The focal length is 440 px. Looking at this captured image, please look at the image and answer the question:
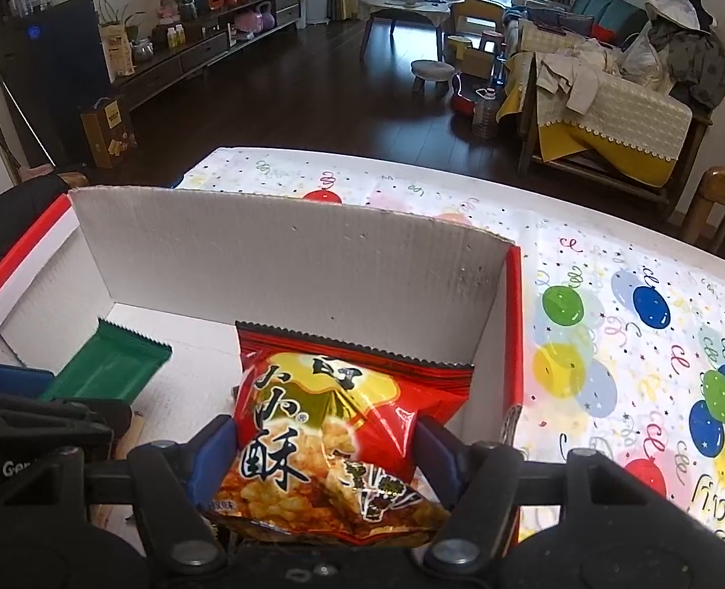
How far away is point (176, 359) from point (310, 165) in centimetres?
26.2

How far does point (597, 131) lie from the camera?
60.58 inches

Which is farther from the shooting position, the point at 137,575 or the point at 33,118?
the point at 33,118

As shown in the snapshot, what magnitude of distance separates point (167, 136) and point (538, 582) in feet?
7.986

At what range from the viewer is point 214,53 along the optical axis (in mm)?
2568

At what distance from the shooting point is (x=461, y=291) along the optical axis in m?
0.238

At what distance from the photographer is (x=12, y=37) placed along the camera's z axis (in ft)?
3.972

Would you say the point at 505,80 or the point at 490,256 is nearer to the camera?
the point at 490,256

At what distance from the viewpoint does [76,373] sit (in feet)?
0.604

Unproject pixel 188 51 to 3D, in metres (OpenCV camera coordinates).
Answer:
(-1.039, -1.526, 2.299)

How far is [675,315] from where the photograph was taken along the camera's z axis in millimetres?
328

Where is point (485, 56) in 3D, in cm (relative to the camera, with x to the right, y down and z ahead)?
(79.1, -149.7, 243.8)

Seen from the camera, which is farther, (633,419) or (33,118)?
(33,118)

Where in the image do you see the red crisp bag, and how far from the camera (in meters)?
(336,422), 0.124 meters

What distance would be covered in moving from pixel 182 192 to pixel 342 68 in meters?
3.003

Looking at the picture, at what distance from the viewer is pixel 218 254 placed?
256 millimetres

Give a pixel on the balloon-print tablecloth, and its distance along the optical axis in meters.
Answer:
[664,333], 0.313 meters

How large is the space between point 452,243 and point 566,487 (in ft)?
0.517

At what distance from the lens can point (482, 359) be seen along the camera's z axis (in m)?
0.236
